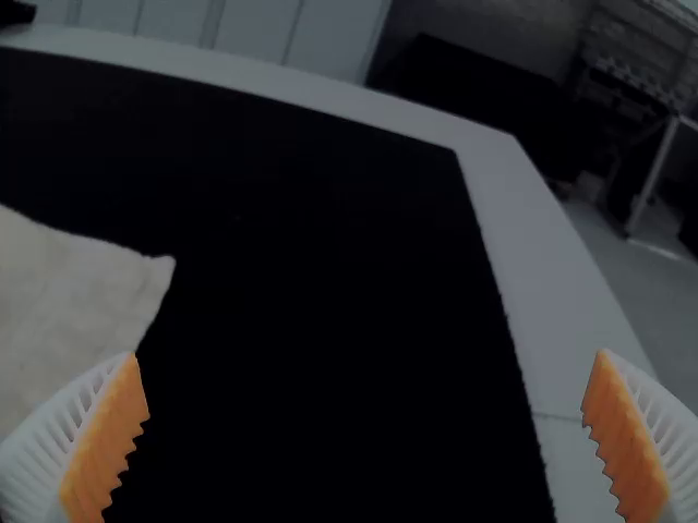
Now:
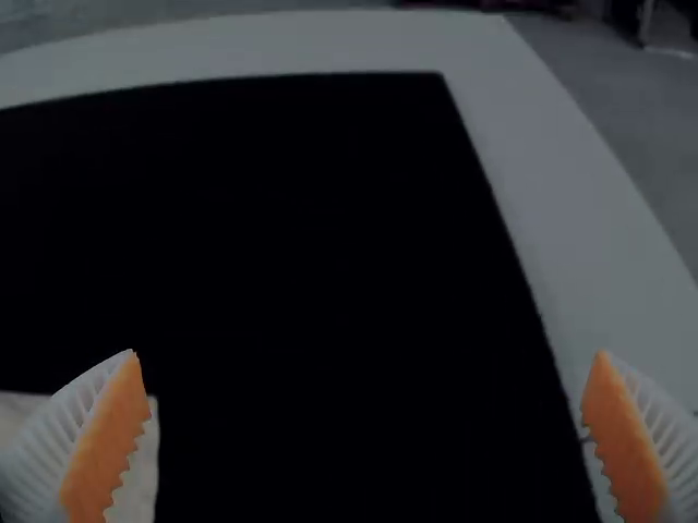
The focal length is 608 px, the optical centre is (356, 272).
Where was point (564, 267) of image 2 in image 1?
[540, 288]
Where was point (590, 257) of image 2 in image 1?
[563, 290]
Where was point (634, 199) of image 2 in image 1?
[604, 271]
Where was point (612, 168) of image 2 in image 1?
[589, 248]
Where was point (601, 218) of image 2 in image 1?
[575, 272]
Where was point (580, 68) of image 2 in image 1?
hidden
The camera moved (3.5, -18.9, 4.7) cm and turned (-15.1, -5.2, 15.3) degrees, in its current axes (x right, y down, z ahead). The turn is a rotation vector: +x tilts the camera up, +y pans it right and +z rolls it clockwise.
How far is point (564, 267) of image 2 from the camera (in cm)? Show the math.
Same point in image 1: (540, 288)
Lens distortion: too large to triangulate
Depth by eye ≈ 51.4 cm
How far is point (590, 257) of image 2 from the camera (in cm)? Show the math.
Same point in image 1: (563, 290)
Lens distortion: too large to triangulate
Depth by eye ≈ 52.4 cm
